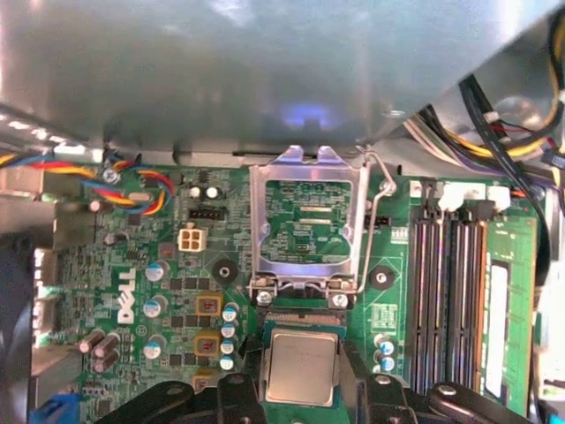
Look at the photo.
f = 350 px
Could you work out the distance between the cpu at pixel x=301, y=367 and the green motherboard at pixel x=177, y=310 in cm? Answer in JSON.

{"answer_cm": 6.4}

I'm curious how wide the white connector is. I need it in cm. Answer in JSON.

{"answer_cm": 1.2}

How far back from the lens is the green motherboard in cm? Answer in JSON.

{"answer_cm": 16.7}

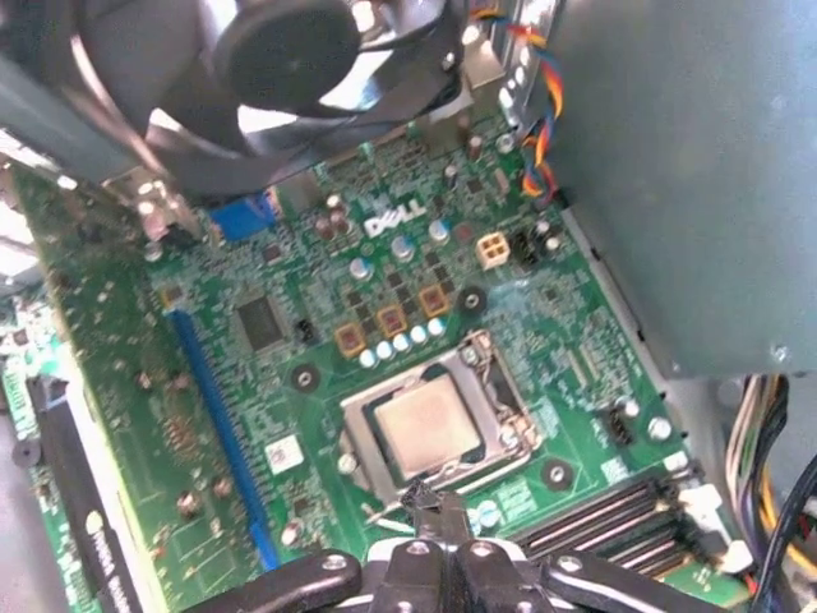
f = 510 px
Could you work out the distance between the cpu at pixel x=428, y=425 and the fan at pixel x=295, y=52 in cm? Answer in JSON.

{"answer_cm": 13.6}

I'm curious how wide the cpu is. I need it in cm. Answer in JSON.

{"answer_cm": 3.3}

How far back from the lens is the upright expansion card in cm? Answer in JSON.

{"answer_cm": 13.7}

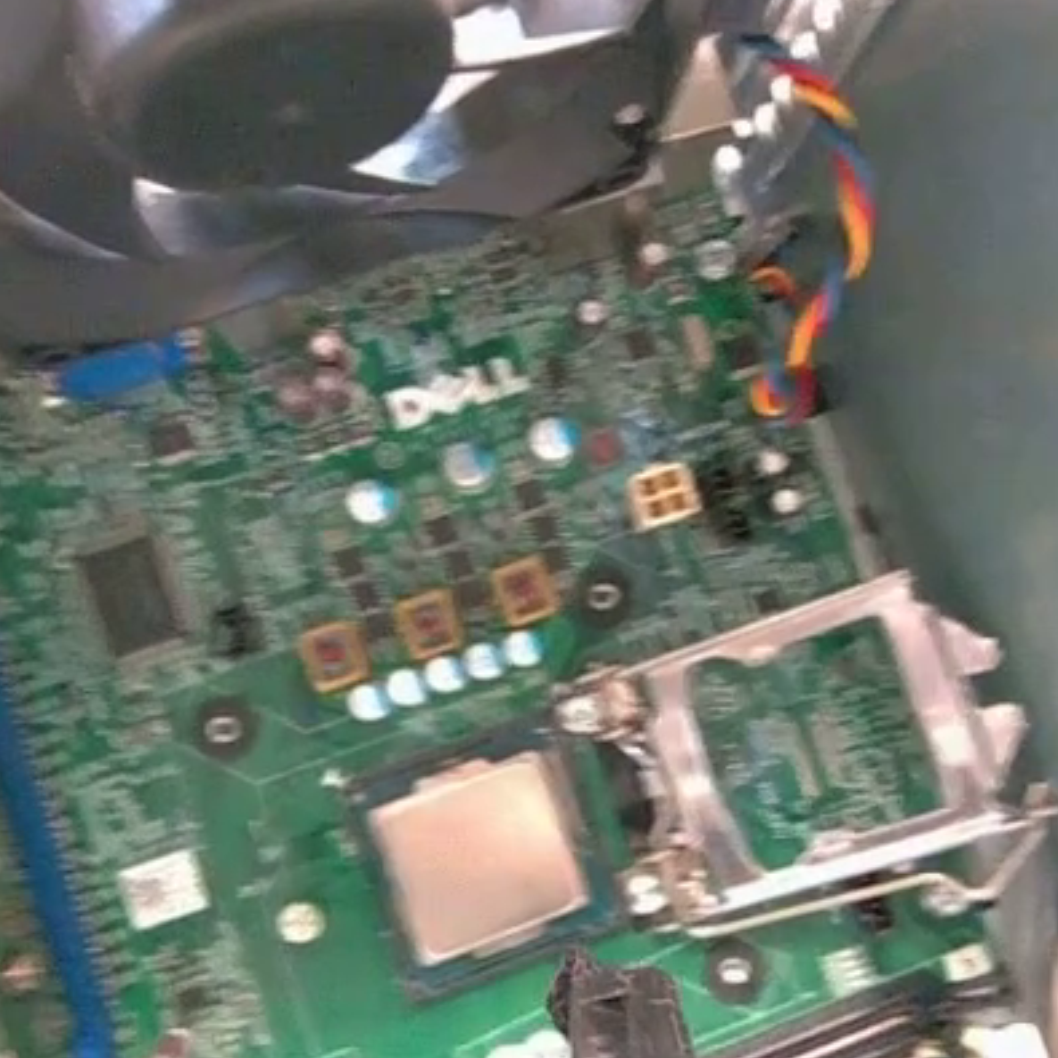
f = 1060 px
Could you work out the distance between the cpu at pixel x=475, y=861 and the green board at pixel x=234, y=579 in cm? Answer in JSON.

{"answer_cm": 6.9}

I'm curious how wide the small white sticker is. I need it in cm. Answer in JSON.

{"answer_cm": 1.5}

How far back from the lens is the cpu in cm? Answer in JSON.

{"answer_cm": 19.4}

